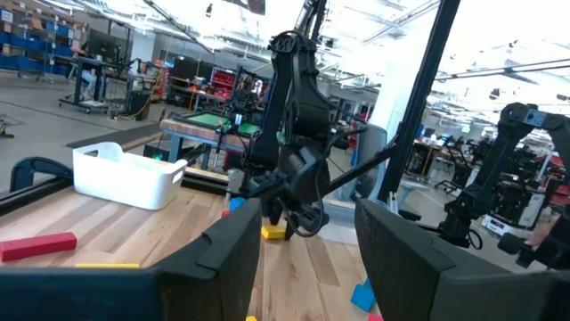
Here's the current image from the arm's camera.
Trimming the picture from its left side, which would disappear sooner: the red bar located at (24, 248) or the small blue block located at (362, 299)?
The red bar
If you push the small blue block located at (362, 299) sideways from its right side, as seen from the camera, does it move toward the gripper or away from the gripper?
Toward the gripper
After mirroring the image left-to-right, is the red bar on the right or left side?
Right
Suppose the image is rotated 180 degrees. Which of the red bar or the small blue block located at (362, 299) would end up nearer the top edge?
The small blue block
